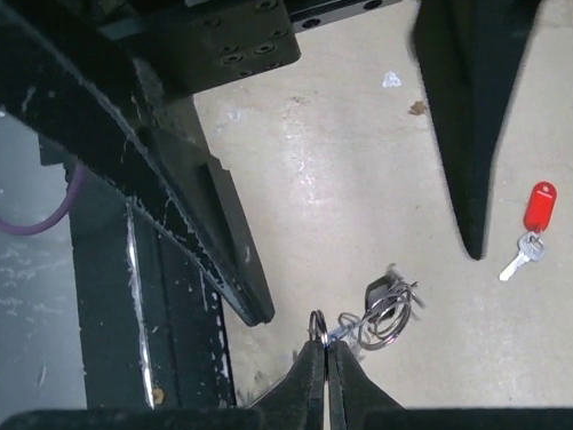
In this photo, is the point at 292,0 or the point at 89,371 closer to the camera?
the point at 292,0

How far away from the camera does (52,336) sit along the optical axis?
0.410 m

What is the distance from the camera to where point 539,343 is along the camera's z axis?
1.334 ft

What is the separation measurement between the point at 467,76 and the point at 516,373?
367 millimetres

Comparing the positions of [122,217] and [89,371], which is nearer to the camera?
[89,371]

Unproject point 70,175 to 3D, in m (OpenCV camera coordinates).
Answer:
(-0.181, -0.033, 0.439)

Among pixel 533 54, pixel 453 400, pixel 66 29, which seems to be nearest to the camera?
pixel 66 29

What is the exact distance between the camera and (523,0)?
99mm

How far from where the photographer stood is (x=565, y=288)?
41.6cm

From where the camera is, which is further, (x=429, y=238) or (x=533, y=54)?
(x=533, y=54)

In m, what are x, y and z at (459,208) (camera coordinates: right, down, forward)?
(0.053, -0.002, 0.149)

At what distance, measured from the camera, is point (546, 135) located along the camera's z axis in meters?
0.446

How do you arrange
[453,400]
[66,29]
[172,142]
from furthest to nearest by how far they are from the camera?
1. [453,400]
2. [172,142]
3. [66,29]

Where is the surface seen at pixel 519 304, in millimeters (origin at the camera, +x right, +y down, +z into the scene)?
(205, 78, 414)

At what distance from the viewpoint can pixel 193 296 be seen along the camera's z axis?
41.8 cm

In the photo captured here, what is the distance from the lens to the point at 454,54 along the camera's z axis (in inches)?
4.72

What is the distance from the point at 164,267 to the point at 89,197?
8.7cm

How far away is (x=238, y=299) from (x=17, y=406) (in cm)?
34.1

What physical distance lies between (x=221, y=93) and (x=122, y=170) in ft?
1.169

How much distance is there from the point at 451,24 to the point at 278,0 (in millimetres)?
43

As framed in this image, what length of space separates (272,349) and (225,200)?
28.0 centimetres

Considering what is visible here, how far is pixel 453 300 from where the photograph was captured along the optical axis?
416mm

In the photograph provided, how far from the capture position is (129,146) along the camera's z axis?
0.374ft
